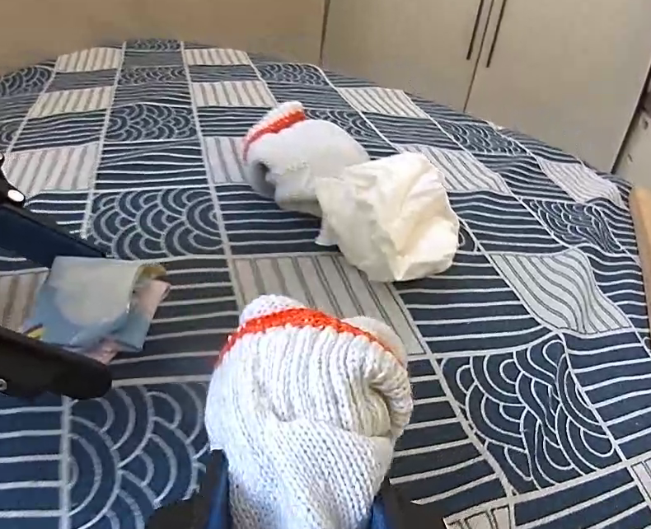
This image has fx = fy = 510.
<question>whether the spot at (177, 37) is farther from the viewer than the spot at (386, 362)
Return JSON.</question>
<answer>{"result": true}</answer>
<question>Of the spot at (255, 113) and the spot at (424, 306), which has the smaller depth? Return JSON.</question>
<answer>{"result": "spot at (424, 306)"}</answer>
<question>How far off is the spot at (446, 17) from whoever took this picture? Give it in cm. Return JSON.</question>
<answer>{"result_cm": 139}</answer>
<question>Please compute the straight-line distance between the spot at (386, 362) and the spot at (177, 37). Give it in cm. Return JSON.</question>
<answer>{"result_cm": 72}</answer>
